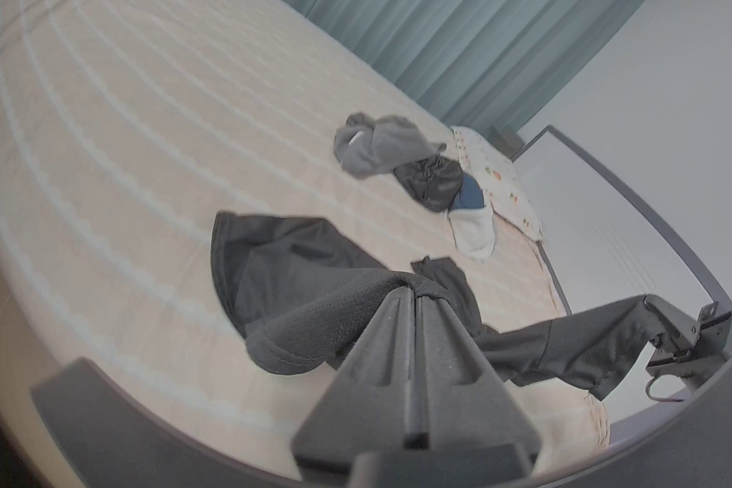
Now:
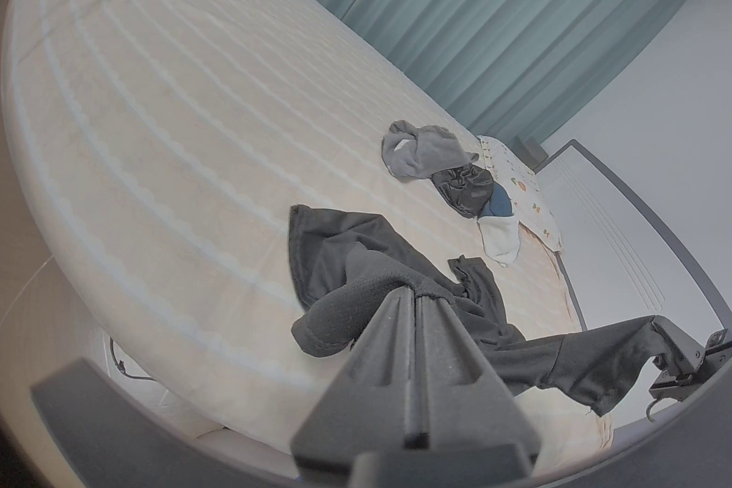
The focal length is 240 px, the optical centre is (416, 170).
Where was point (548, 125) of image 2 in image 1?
[523, 112]
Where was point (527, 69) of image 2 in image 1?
[499, 56]
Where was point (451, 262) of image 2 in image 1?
[414, 264]
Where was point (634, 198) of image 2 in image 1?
[615, 181]
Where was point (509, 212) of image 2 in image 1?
[481, 204]
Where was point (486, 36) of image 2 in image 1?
[454, 24]
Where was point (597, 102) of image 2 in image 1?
[572, 86]
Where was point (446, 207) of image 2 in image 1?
[410, 203]
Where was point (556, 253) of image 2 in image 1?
[538, 242]
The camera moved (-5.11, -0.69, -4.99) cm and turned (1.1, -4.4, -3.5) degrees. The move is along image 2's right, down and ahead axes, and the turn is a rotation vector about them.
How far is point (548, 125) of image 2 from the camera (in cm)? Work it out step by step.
In image 1: (523, 112)
Lens distortion: too large to triangulate
Estimated depth ~ 163.3 cm
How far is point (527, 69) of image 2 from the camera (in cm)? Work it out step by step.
In image 1: (499, 56)
Lens distortion: too large to triangulate
Estimated depth ~ 148.5 cm
